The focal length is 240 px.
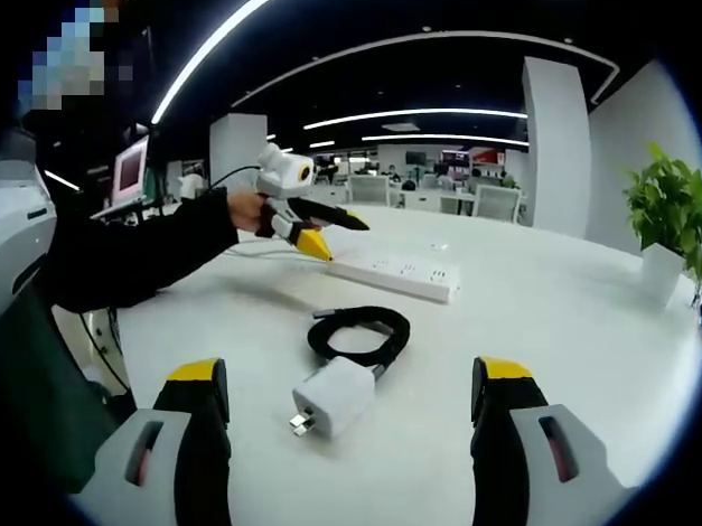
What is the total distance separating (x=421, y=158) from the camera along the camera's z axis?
4888 millimetres

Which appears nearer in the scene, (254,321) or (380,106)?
(254,321)

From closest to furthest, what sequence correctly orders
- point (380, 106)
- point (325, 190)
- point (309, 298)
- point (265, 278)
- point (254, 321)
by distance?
point (254, 321), point (309, 298), point (265, 278), point (325, 190), point (380, 106)

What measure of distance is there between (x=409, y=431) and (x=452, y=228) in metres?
0.715

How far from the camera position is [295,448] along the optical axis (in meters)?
0.119

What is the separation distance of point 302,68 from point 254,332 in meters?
3.957

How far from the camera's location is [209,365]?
0.089m

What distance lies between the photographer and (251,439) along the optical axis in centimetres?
12.0

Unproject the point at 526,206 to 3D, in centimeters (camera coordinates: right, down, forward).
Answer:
(229.3, -73.4, 240.7)

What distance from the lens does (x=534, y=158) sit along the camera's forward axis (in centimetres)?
202.4

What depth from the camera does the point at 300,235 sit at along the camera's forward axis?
30.6 cm

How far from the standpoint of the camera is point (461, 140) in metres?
4.592

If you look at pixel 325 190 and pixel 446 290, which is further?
pixel 325 190

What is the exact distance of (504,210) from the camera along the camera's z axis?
1.726m

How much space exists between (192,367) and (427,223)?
2.739ft

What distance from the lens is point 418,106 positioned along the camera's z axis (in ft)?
12.843

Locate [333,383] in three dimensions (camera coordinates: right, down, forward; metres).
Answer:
(-0.012, 0.079, 0.142)

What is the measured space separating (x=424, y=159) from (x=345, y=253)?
5319mm

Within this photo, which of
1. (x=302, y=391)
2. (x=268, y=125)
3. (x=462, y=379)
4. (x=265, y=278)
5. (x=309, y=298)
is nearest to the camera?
(x=302, y=391)

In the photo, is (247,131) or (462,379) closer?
(462,379)

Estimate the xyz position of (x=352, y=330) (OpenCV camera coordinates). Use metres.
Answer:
(0.001, 0.075, 0.255)

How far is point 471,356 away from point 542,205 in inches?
112.21

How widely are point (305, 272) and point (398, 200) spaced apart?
242.0cm
